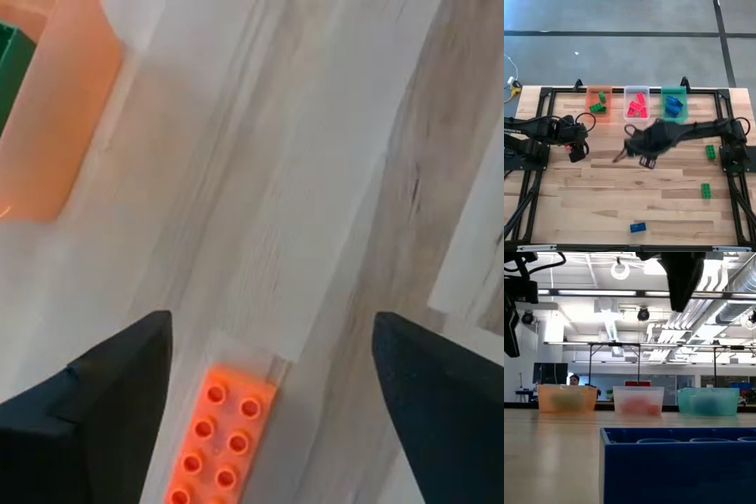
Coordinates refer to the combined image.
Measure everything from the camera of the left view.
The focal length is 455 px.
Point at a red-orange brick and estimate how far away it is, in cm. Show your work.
Pixel: (224, 437)
Endpoints: (186, 429), (255, 452)
Apparent size = √((255 - 186)² + (452 - 429)²) = 73 px
Actual size ≈ 3.2 cm
Depth = focal length · actual size / apparent size = 455 · 3.2 / 73 = 19.9 cm
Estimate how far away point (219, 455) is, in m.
0.200
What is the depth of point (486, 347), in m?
0.197
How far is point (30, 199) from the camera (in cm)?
20.9
